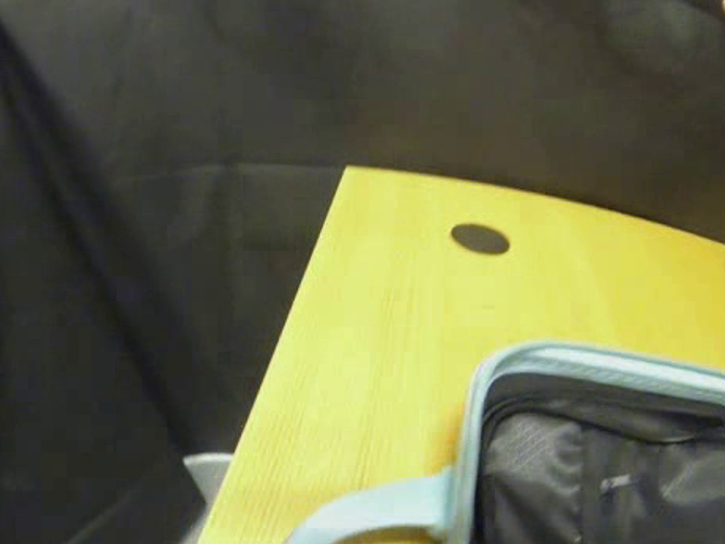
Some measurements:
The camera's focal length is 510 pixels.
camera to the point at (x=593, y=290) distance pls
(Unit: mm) It's about 412 millimeters away.
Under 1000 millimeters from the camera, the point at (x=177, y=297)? Yep.
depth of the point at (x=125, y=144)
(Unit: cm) Looks like 54.9 centimeters.
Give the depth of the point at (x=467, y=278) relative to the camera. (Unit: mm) Close to 406 millimeters.
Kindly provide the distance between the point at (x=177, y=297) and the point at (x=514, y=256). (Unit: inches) approx 18.4 inches
